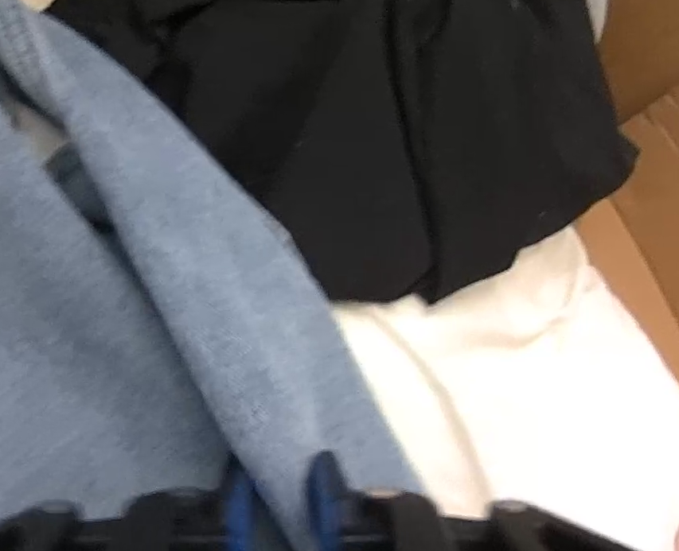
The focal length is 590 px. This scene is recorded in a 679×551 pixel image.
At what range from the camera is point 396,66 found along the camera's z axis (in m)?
0.24

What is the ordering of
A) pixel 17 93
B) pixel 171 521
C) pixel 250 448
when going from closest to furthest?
pixel 171 521, pixel 250 448, pixel 17 93

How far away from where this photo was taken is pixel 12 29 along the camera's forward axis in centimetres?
17.8

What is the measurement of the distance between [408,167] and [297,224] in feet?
0.18

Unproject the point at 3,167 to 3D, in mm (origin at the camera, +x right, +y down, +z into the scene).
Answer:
(-103, -36, 161)

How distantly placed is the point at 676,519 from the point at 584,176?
255 mm

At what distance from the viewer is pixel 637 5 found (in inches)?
15.77

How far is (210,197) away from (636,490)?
12.28 inches

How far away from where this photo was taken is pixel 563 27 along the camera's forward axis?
270mm

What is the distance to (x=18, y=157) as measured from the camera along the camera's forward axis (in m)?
0.16

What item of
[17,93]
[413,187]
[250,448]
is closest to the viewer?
[250,448]

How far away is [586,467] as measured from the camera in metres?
0.30

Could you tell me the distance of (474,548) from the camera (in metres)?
0.09

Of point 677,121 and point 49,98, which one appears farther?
point 677,121

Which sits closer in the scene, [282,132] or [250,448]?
[250,448]

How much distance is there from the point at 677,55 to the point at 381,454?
42.8 centimetres

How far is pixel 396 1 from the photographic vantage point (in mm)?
244

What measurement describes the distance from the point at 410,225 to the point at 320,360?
3.83 inches

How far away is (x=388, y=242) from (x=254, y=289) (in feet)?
0.29

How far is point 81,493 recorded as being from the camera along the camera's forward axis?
0.15 meters

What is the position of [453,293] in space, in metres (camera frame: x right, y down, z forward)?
(0.052, 0.008, 0.268)

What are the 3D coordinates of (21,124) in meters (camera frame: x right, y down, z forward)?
(-0.111, -0.057, 0.184)

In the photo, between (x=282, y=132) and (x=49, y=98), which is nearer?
(x=49, y=98)
